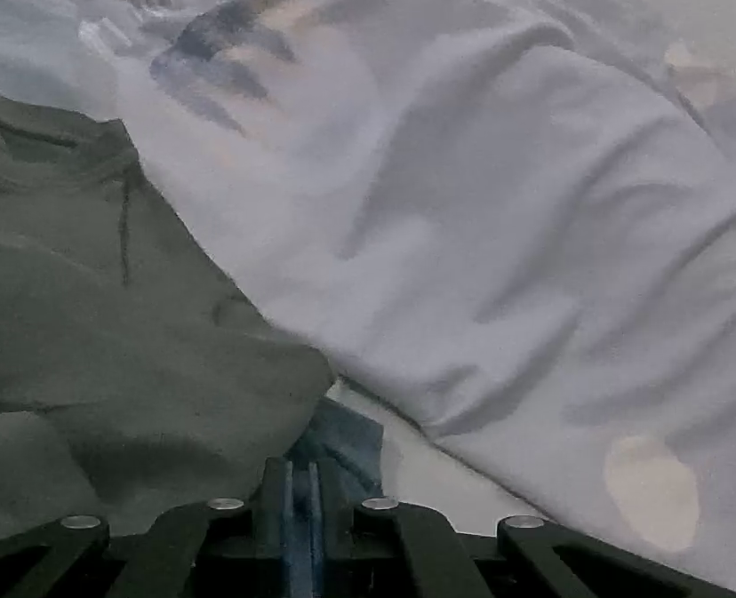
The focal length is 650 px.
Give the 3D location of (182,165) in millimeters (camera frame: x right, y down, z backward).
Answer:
(-105, -77, -368)

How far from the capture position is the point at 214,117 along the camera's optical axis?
1.380ft

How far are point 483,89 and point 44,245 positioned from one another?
0.382 metres

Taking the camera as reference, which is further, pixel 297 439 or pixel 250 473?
pixel 297 439

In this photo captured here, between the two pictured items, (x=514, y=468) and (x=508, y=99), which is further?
(x=508, y=99)

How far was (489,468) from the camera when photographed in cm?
37.0

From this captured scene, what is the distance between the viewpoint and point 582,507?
1.298ft

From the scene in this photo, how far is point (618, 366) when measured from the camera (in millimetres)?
489

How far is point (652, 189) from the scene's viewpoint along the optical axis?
0.534 m

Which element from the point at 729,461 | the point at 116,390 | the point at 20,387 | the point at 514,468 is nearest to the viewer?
the point at 20,387

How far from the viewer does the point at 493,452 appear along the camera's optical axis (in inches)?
14.84

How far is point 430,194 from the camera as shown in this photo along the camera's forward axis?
470mm

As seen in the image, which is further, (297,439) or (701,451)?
(701,451)

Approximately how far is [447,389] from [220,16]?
12.06 inches

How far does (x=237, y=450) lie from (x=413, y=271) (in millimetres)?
239

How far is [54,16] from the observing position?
332 mm

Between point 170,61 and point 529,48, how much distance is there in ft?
1.002

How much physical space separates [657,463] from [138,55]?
1.557ft

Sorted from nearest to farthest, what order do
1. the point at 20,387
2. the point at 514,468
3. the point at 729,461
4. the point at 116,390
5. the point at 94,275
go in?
1. the point at 20,387
2. the point at 116,390
3. the point at 94,275
4. the point at 514,468
5. the point at 729,461

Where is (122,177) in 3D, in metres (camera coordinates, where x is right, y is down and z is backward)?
(-0.114, -0.058, -0.294)

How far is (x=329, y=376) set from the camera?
0.275m

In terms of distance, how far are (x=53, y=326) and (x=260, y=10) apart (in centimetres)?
34.5

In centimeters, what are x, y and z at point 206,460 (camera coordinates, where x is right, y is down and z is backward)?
(-5.2, 5.3, -20.7)
